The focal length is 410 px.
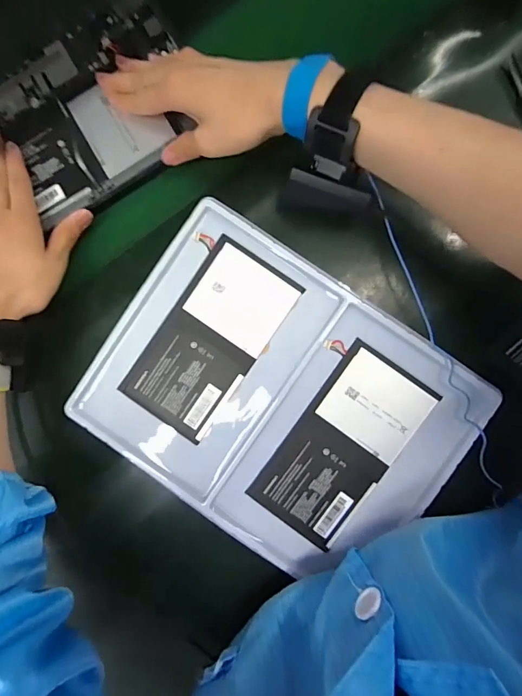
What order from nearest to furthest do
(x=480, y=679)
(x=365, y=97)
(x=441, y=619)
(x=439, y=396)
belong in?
(x=480, y=679) < (x=441, y=619) < (x=365, y=97) < (x=439, y=396)

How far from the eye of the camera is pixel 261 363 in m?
0.37

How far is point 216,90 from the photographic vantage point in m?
0.29

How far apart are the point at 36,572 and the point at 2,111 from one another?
0.41 metres

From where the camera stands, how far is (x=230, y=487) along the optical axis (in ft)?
1.22

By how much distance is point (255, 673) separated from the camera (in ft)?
0.85

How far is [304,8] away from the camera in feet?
1.19

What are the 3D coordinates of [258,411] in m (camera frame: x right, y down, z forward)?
(-0.003, 0.058, 0.371)

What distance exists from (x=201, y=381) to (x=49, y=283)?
0.505 feet

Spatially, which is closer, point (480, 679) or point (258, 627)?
point (480, 679)

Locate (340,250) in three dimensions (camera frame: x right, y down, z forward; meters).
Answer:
(0.074, -0.092, 0.381)

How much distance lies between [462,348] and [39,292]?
0.38 metres

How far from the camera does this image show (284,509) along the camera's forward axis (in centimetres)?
36.8

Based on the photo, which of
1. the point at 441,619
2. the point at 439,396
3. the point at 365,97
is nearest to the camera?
the point at 441,619

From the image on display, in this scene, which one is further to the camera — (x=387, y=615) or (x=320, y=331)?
(x=320, y=331)

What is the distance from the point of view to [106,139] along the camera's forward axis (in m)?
0.37

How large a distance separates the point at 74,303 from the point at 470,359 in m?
0.38

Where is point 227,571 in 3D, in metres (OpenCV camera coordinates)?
(-0.031, 0.207, 0.376)

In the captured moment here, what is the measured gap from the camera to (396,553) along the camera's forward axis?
277mm

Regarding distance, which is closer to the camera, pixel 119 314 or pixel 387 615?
pixel 387 615

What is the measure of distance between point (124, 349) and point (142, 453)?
9.7 cm

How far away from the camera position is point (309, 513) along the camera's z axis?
36.8 cm

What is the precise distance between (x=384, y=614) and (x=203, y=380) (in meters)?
0.22
